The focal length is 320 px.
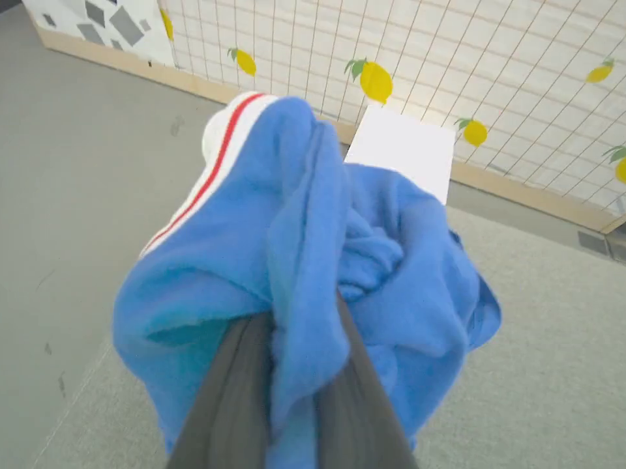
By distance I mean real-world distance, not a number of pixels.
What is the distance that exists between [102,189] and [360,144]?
0.64 metres

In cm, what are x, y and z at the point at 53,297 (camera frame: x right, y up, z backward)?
(-51.9, -12.8, -58.3)

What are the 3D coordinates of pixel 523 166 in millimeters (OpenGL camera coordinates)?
(502, 165, -800)

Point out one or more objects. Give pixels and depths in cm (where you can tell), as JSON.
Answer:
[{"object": "lemon-patterned grid screen", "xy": [448, 66], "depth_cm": 67.1}, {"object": "garment", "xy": [319, 260]}]

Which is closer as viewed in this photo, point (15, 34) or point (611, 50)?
point (611, 50)

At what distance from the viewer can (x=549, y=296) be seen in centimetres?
30.8

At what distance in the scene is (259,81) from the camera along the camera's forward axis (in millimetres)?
832

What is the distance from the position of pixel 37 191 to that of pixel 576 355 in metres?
1.02

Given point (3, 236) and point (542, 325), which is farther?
point (3, 236)

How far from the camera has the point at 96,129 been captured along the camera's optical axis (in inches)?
32.96

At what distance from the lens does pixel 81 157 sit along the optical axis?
77.9 centimetres

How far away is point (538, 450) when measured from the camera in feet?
0.76

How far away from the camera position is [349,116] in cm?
83.7

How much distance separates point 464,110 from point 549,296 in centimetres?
55.8

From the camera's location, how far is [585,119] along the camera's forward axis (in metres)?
0.67

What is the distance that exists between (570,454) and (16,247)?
0.94m

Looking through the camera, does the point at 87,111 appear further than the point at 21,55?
No

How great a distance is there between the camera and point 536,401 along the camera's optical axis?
25.0 cm
